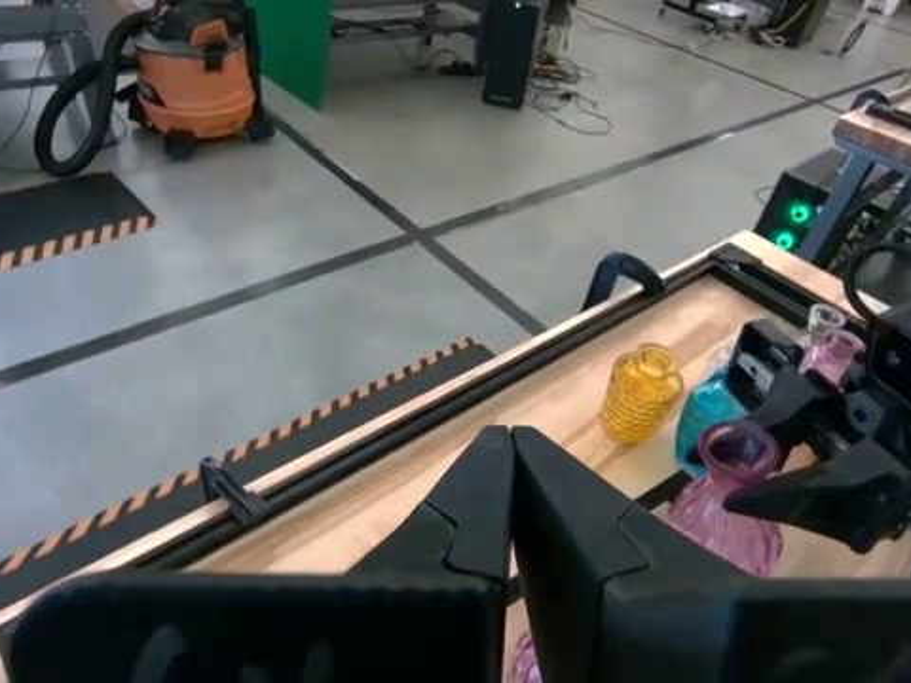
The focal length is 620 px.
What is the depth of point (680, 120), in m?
3.954
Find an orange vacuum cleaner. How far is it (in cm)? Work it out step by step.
Position in the image: (192, 97)
Opposite edges: (49, 99), (257, 65)
Size in pixels = √((257 - 49)² + (99 - 65)²) = 211 px
Actual size ≈ 86.8 cm
Distance from the camera = focal length × actual size / size in pixels = 620 × 86.8 / 211 = 255.1 cm
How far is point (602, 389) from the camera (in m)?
0.711
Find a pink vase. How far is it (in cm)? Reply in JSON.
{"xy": [744, 539], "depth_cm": 31.4}
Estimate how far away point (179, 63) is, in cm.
256.5
